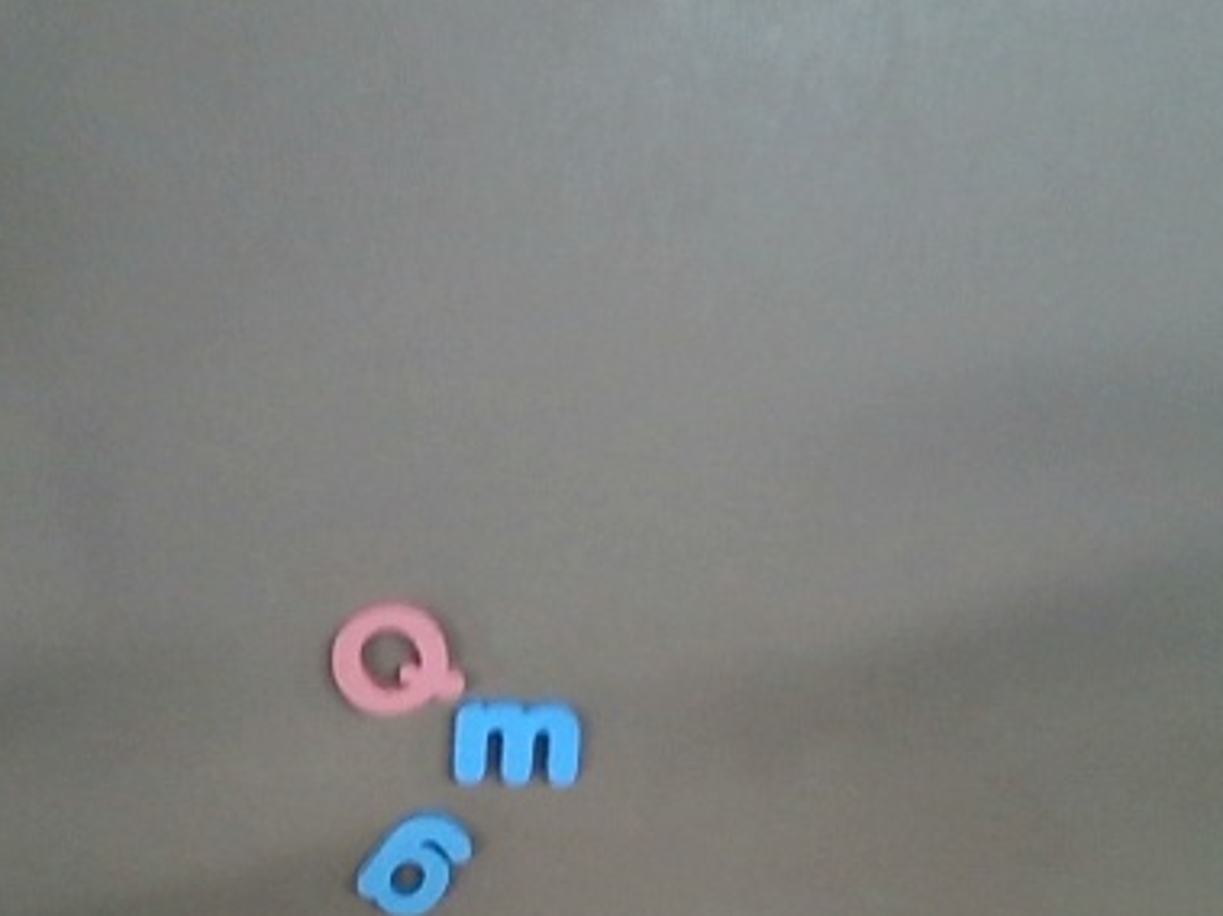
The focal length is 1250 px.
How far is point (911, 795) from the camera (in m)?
0.391
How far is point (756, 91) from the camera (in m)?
0.345
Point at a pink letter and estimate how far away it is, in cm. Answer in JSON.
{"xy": [430, 678], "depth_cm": 36.0}
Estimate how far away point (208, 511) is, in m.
0.353
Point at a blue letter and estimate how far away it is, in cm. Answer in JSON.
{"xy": [508, 724], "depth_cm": 36.5}
